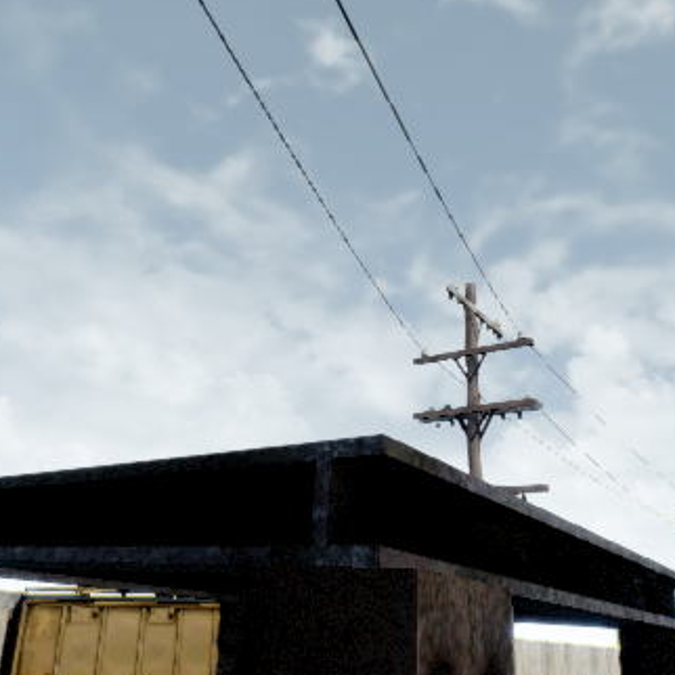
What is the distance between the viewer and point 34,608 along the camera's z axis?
47.6ft

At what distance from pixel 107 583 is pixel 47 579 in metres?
0.30

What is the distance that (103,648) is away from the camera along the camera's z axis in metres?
14.9

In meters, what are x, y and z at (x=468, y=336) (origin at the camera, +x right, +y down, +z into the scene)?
(2.43, -0.06, 12.67)

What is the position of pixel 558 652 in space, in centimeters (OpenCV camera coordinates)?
(1671, 2382, 5291)

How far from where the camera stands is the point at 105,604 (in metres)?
15.2

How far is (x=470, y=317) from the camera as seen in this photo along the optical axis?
41.5ft

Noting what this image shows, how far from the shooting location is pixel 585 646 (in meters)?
58.1

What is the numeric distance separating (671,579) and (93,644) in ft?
49.4

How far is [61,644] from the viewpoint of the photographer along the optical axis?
14484 millimetres

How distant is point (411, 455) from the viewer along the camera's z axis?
111 centimetres

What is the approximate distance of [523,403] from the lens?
11530mm

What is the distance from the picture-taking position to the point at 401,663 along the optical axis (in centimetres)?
92

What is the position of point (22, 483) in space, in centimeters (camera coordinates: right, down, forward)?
(-76, 34, 161)
